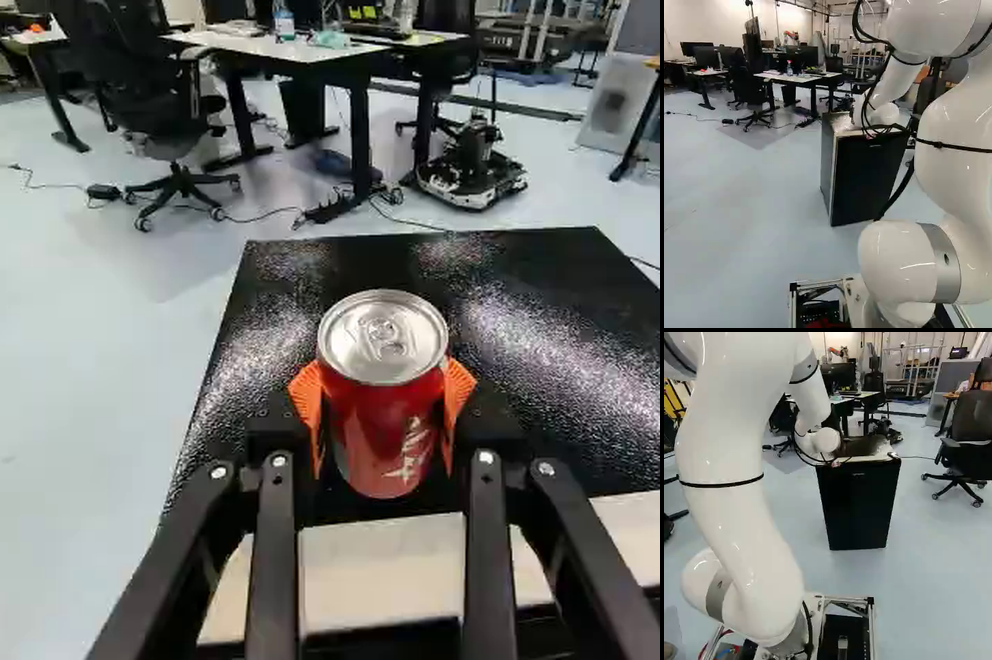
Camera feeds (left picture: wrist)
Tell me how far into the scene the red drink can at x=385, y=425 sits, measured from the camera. 6.1in.
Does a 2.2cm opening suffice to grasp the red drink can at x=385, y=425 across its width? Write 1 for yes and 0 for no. 0
